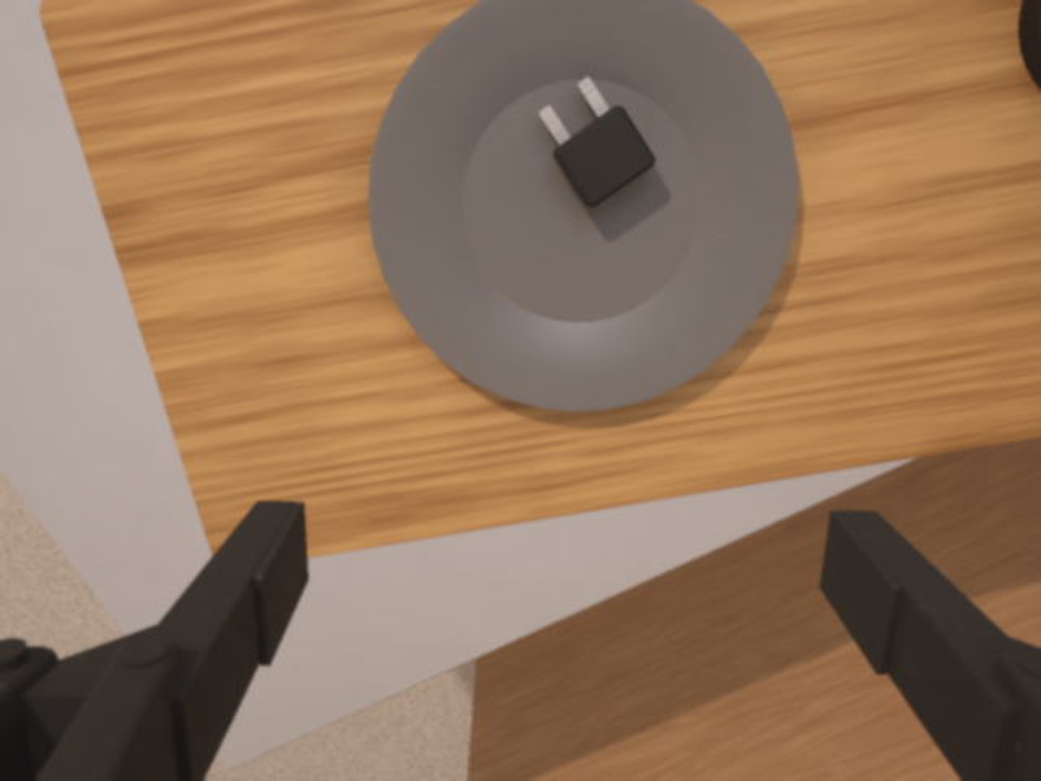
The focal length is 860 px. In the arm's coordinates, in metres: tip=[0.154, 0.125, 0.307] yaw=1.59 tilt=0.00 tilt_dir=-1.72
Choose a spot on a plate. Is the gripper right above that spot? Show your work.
Plate: at (527, 233)
Going straight down, the gripper lands at: (532, 259)
Gap right in the picture ≈ -0.003 m
Gap up in the picture ≈ 0.013 m
Picture right, in the arm's axes = (cos(yaw), sin(yaw)) = (cos(1.59), sin(1.59)) = (-0.019, 1.000)
Picture up, in the arm's axes = (-sin(yaw), cos(yaw)) = (-1.000, -0.019)
Move = gap right × picture right + gap up × picture up = -0.003 × (-0.019, 1.000) + 0.013 × (-1.000, -0.019) = (-0.013, -0.003) m
New position = tip + move = (0.154, 0.125) + (-0.013, -0.003) = (0.141, 0.122) m
Length of the move = √((-0.013)² + (-0.003)²) = 0.013 m
Lined up (within 0.02 m)? 0.013 < 0.02, so yes
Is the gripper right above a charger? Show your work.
Charger: at (599, 148)
Going straight down, the gripper lands at: (532, 259)
Gap right in the picture ≈ 0.029 m
Gap up in the picture ≈ 0.055 m
Picture right, in the arm's axes = (cos(yaw), sin(yaw)) = (cos(1.59), sin(1.59)) = (-0.019, 1.000)
Picture up, in the arm's axes = (-sin(yaw), cos(yaw)) = (-1.000, -0.019)
Move = gap right × picture right + gap up × picture up = 0.029 × (-0.019, 1.000) + 0.055 × (-1.000, -0.019) = (-0.056, 0.028) m
New position = tip + move = (0.154, 0.125) + (-0.056, 0.028) = (0.098, 0.153) m
Length of the move = √((-0.056)² + 0.028²) = 0.063 m
Lined up (within 0.02 m)? 0.063 ≥ 0.02, so no
